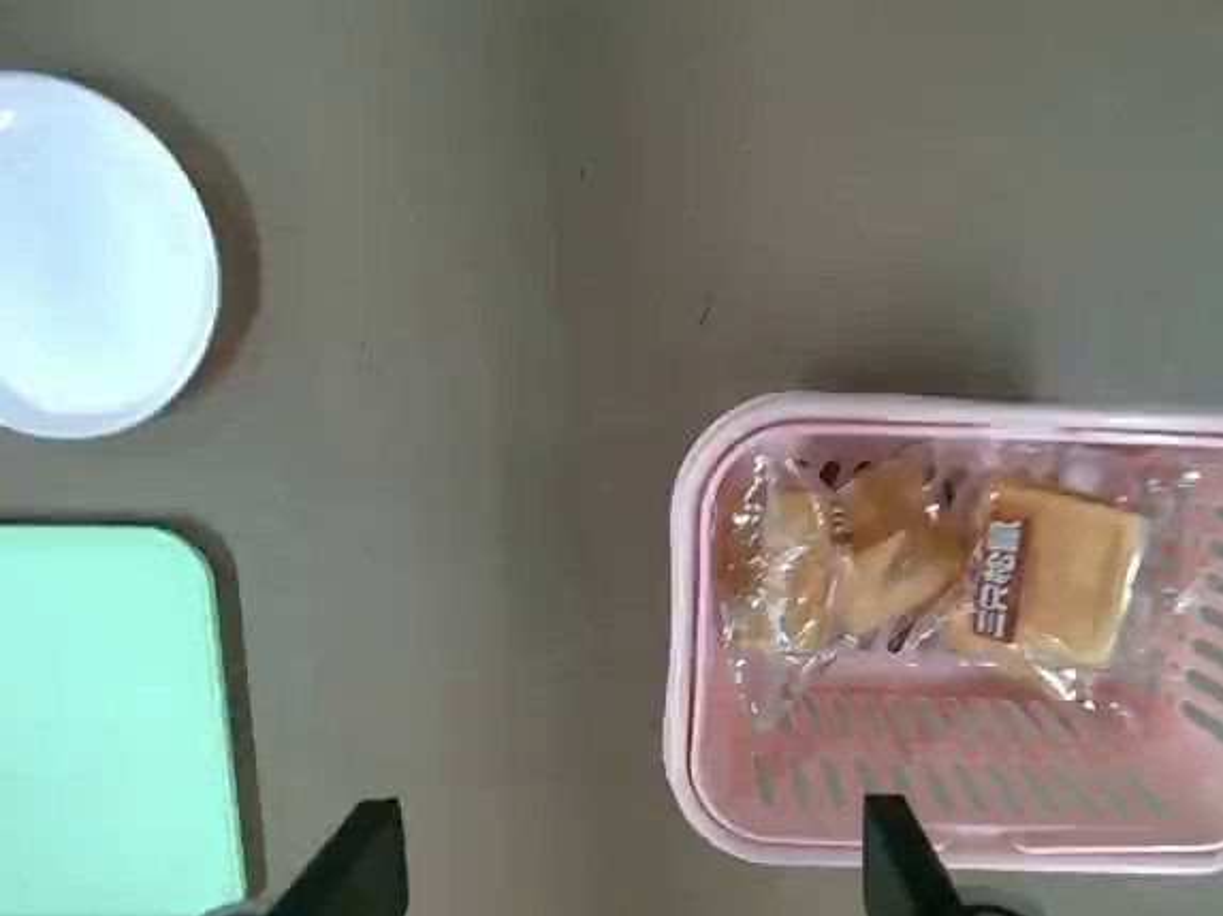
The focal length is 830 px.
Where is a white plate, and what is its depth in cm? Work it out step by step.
Position in the image: (107, 235)
Opposite edges: (109, 101), (109, 432)
Apparent size = 432 − 101 = 331 px
True size ≈ 17.2 cm
Distance from the camera = focal length × true size ÷ apparent size = 830 × 17.2 ÷ 331 = 43.1 cm
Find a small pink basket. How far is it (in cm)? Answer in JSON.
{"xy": [1187, 784], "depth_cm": 39.1}
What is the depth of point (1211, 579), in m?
0.390
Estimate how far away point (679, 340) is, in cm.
46.1
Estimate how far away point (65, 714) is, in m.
0.503
